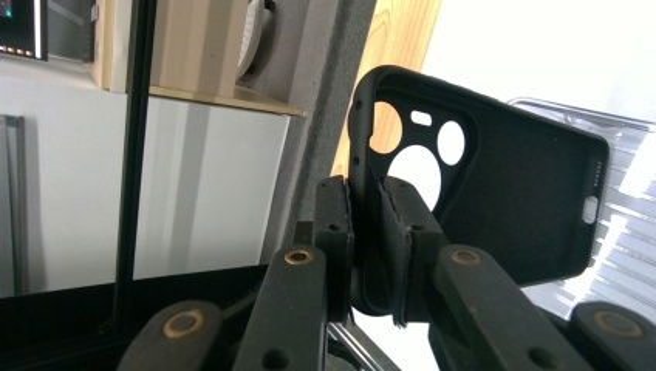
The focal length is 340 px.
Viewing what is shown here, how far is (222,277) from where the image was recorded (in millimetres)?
1195

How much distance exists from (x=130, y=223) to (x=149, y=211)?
1.076 ft

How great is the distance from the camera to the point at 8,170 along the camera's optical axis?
3.006ft

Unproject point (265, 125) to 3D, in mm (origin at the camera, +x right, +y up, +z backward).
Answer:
(-256, 238, -1351)

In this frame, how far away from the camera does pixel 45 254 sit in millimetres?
1048

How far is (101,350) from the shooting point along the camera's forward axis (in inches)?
34.92

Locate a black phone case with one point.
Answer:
[497, 203]

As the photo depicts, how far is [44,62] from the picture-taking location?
3.903 ft

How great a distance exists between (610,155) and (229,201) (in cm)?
133.0

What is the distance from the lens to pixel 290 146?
1.449 metres

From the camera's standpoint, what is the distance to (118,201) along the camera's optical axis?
1.112 m

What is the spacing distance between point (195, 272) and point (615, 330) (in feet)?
4.000

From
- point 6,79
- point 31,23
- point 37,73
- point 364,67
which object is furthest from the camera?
point 31,23

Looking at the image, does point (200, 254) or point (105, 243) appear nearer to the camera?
point (105, 243)

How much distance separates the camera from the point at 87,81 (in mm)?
1055

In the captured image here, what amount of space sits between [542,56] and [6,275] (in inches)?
55.78

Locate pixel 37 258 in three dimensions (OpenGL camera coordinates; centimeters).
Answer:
(-91.3, -23.2, -104.3)

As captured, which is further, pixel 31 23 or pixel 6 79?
pixel 31 23
